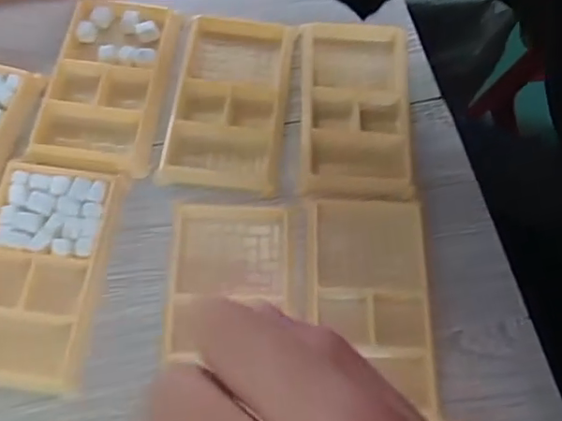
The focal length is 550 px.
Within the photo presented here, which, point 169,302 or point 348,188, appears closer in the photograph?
point 169,302

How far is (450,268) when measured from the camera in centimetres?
34.4

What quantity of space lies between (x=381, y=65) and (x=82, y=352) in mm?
279

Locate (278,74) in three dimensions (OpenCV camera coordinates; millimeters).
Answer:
(-2, -99, 396)

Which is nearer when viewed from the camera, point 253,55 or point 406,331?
point 406,331

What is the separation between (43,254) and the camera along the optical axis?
1.062ft

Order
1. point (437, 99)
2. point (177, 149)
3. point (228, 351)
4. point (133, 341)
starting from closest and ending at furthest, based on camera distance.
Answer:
point (228, 351) < point (133, 341) < point (177, 149) < point (437, 99)

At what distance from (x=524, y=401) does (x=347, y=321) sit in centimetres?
11.1

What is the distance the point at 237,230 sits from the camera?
35.0 cm

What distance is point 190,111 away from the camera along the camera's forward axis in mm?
375

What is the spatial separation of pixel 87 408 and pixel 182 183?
14.4cm

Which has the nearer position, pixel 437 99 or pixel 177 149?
pixel 177 149

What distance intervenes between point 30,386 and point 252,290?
0.443 feet

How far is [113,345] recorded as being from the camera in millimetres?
316

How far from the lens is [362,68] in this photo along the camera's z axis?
399 millimetres

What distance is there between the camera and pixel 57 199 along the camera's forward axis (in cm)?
33.9

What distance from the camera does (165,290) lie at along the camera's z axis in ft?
1.08

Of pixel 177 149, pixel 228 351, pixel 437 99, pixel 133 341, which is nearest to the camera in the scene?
pixel 228 351

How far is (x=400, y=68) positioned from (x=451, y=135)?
6.2 centimetres

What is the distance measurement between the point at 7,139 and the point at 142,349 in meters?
0.17

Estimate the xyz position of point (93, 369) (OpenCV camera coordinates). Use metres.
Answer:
(-0.106, 0.090, 0.310)

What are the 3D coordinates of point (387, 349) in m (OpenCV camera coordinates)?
(0.062, 0.081, 0.319)

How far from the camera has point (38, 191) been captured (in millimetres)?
339
